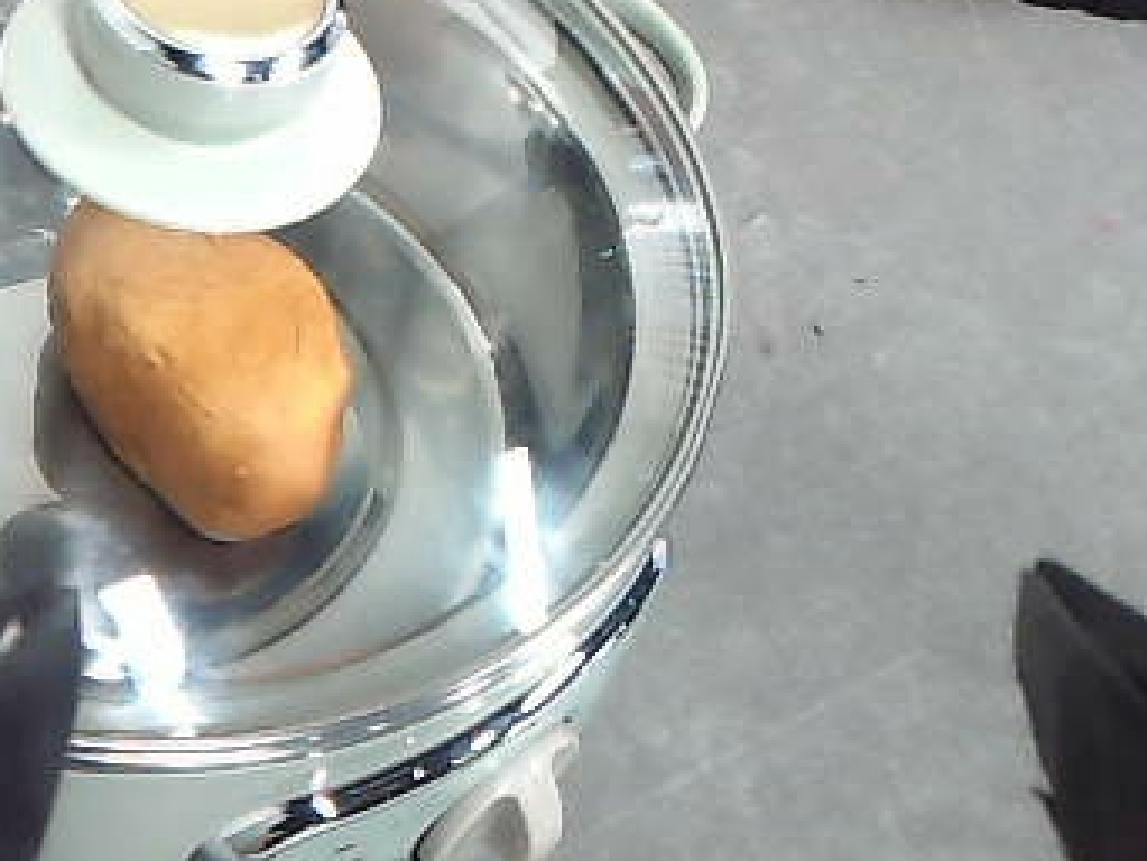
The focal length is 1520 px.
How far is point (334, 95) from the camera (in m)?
0.29
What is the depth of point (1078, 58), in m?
0.70
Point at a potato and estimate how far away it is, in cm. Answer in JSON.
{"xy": [203, 348], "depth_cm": 33.5}
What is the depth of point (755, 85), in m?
0.62
